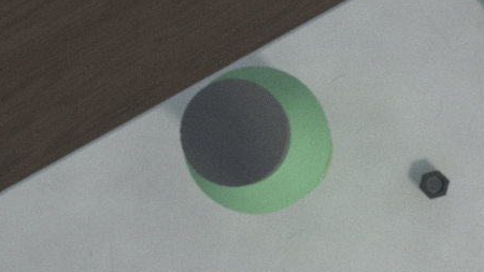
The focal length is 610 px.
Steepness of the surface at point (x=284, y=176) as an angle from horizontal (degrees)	66°
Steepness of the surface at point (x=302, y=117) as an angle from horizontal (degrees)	66°
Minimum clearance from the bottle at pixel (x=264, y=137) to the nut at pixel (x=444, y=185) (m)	0.046 metres
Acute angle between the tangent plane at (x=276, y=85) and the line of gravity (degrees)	24°
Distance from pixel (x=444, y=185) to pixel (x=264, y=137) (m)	0.157 metres
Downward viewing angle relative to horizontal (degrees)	80°
